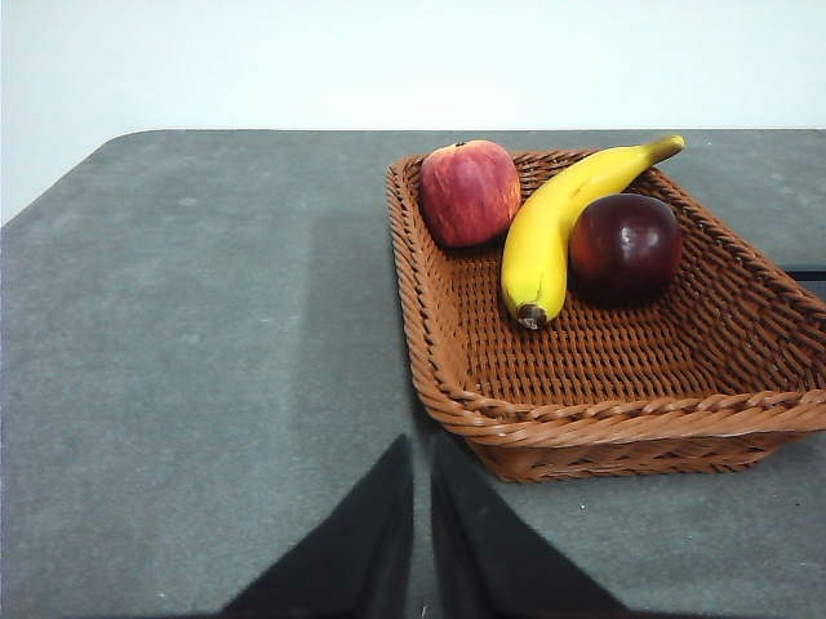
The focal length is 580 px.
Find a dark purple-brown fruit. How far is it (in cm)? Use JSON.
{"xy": [624, 246], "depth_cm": 33.2}
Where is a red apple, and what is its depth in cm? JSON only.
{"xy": [469, 191], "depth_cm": 38.1}
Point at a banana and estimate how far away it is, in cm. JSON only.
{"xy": [558, 223], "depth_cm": 37.2}
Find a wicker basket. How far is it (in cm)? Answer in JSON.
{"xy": [722, 400], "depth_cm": 21.6}
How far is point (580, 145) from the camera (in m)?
0.678
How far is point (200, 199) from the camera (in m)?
0.521
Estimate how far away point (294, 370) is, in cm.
32.4
